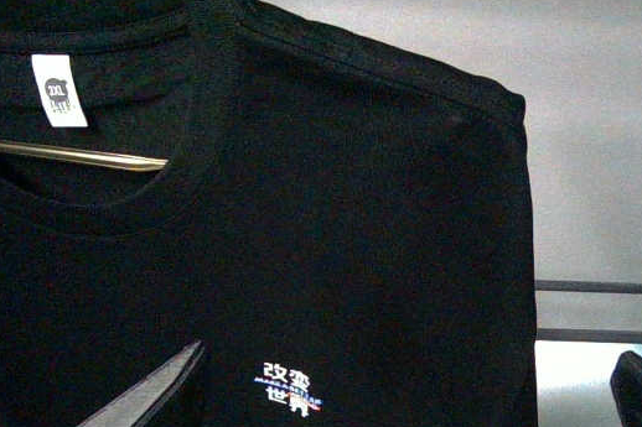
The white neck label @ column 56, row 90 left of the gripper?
Yes.
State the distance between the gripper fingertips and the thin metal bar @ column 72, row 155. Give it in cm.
The fingertips are 21.8 centimeters from the thin metal bar @ column 72, row 155.
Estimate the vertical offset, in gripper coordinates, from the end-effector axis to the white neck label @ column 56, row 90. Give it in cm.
The up/down offset of the white neck label @ column 56, row 90 from the tool axis, in gripper coordinates, is 2.6 centimeters up.
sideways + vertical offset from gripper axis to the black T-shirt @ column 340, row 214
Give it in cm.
The alignment correction needed for the black T-shirt @ column 340, row 214 in gripper coordinates is 2.1 centimeters left and 2.8 centimeters down.
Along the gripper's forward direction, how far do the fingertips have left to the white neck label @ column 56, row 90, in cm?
That'd be 15.9 centimeters.
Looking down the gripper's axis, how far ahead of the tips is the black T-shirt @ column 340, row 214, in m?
0.138 meters.
